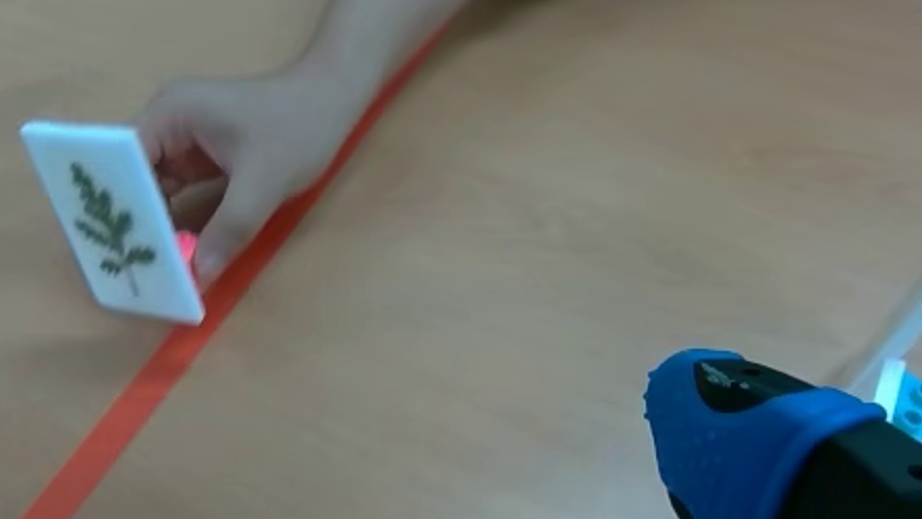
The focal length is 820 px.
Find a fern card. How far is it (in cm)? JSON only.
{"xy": [98, 177], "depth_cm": 33.9}
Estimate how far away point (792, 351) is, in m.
0.39
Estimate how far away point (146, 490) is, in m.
0.36
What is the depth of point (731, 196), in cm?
44.3
